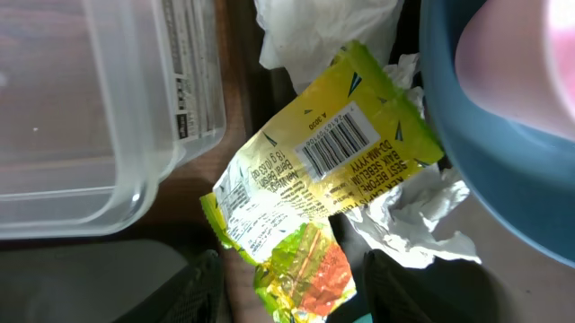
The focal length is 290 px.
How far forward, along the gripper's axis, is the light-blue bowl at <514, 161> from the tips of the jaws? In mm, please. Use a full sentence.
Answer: For the fingertips to be even with the light-blue bowl at <514, 161>, the arm must advance 62 mm.
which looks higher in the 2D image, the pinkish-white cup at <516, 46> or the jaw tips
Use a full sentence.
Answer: In the 2D image, the pinkish-white cup at <516, 46> appears higher than the jaw tips.
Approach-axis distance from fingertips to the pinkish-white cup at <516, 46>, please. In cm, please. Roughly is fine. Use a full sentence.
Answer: Looking down the gripper's axis, the fingertips are behind the pinkish-white cup at <516, 46> by 2 cm.
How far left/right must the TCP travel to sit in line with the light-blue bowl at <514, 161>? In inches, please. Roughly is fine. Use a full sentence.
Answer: To line the gripper up with the light-blue bowl at <514, 161>, it needs to move 5 in to the right.
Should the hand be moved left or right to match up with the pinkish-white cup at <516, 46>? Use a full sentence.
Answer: With the gripper as reference, the pinkish-white cup at <516, 46> sits to the right.
